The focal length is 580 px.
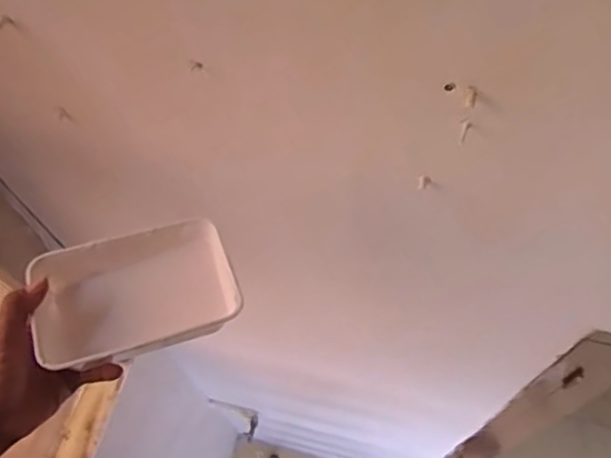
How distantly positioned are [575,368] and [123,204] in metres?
0.779

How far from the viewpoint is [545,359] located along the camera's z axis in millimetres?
964

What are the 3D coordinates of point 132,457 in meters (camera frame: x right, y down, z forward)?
(-0.566, 0.749, 1.884)

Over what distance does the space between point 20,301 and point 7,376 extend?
0.061m

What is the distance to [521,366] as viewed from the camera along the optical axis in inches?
40.58

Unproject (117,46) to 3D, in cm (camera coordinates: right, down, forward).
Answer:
(-20.0, -19.4, 61.2)

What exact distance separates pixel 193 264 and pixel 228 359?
1.089m

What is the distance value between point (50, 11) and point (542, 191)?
53.1 cm

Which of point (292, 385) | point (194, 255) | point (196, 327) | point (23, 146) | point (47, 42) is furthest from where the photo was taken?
point (292, 385)

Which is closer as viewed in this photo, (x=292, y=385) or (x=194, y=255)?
(x=194, y=255)

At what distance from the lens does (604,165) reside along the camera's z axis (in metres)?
0.525

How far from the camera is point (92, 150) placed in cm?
72.8

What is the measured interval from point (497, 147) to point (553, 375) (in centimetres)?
64.3

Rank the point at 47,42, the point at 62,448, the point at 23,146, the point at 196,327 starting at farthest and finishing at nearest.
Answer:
the point at 62,448
the point at 23,146
the point at 47,42
the point at 196,327

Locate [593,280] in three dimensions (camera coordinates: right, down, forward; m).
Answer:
(0.349, 0.062, 0.696)

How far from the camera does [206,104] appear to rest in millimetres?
639

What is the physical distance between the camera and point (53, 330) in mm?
511

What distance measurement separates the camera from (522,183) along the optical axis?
57.4cm

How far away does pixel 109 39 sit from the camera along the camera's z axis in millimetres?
607

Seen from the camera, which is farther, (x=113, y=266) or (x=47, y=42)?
(x=47, y=42)

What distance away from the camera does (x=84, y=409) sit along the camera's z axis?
1.398m

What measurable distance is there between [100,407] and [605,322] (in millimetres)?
1144

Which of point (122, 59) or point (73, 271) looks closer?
point (73, 271)
